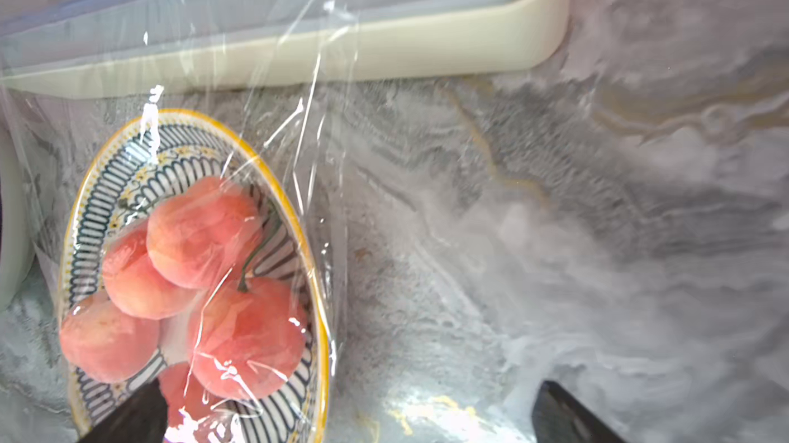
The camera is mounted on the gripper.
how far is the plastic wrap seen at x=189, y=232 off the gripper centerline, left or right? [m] left: 0.069 meters
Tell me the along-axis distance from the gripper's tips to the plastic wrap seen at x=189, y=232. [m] approx. 0.076 meters
